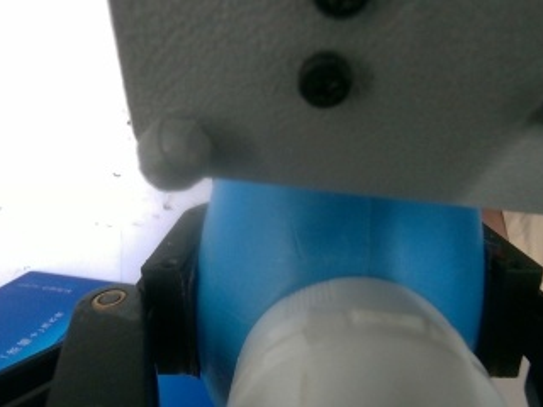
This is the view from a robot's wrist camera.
Operator: What depth does the camera see the spot at pixel (457, 100) at? Measure in centimetres. Number only.
Robot: 4.6
Operator: Can you tell how far the white cap at (360, 348) is from the camera? Measure in centimetres. Number only.
Robot: 5.4
Operator: Distance from camera: which is greater, the spot at pixel (238, 236) or the spot at pixel (90, 155)?
Robot: spot at pixel (90, 155)
Operator: distance camera the spot at pixel (392, 272)
Measure in centimetres. Number only.
Robot: 7.1
Operator: Find the distance between the spot at pixel (236, 306) and the camera. Measure in centimetres. Number only.
Robot: 7.6
Operator: What distance is the spot at pixel (367, 217) from the camera at? Measure in centimetres. Number only.
Robot: 7.2
